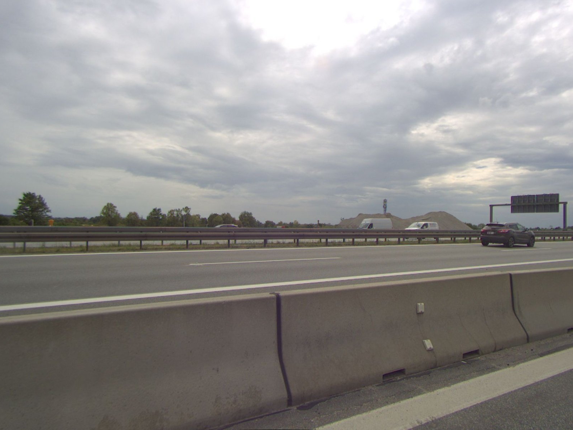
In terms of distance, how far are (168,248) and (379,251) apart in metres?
9.22

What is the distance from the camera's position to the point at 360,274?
9.29 meters

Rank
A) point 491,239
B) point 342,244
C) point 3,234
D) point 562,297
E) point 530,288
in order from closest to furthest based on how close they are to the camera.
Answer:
point 530,288, point 562,297, point 3,234, point 342,244, point 491,239

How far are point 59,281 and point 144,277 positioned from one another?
5.42ft

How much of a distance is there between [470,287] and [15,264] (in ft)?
35.2

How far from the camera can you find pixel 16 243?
14289 millimetres

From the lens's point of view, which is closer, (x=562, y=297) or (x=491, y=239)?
(x=562, y=297)

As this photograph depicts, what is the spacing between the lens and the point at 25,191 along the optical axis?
7012 cm

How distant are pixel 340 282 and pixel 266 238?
513 inches

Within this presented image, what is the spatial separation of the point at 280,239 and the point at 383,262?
10.1 m

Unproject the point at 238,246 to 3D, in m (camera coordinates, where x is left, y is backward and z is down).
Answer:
(2.18, -15.88, 1.38)

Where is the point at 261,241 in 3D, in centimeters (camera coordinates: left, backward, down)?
(126, -1792, 128)

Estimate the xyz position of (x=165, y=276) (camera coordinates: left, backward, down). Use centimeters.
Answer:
(280, -809, 137)

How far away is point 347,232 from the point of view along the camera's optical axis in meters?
20.7

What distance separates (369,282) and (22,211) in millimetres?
81097

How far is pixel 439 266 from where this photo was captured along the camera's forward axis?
11268 millimetres

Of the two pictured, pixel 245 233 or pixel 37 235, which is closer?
pixel 37 235

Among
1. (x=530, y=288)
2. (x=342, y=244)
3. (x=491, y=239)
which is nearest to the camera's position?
(x=530, y=288)

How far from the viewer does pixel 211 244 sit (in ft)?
55.1

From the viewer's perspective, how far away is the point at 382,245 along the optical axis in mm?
18629

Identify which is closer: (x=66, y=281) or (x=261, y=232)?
(x=66, y=281)

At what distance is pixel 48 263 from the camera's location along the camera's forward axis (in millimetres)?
9556

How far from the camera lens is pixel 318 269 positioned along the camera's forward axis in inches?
389
